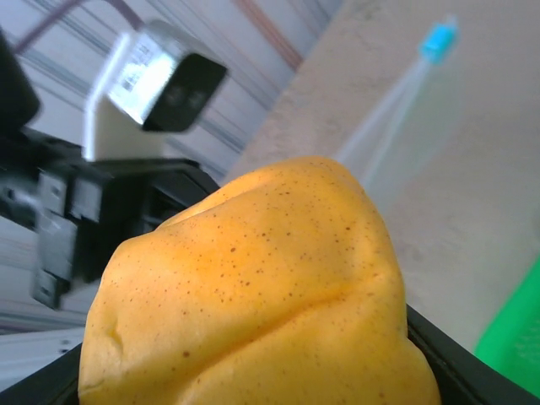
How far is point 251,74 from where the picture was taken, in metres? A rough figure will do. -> 0.69 m
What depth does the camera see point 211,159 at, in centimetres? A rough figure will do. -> 73 cm
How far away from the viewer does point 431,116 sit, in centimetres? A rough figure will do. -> 43 cm
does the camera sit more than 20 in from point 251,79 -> yes
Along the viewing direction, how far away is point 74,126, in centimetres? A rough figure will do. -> 56 cm
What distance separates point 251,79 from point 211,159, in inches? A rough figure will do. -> 7 in
